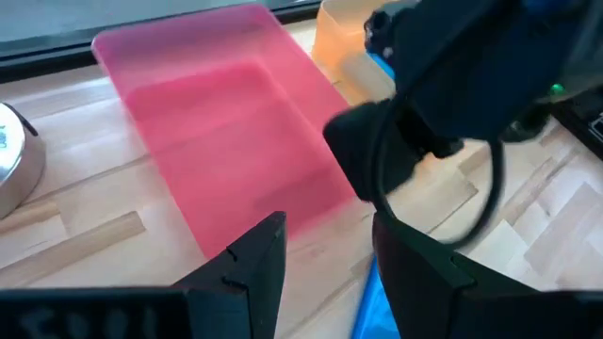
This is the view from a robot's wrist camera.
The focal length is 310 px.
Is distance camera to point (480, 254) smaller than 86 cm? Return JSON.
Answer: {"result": true}
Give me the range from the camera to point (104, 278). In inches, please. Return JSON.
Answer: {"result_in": 9.8}
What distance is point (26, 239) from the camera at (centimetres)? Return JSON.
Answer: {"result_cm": 24.5}
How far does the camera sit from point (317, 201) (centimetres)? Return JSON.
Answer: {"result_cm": 34.5}
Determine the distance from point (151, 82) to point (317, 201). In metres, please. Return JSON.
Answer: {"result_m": 0.237}
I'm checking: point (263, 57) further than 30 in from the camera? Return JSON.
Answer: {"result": false}
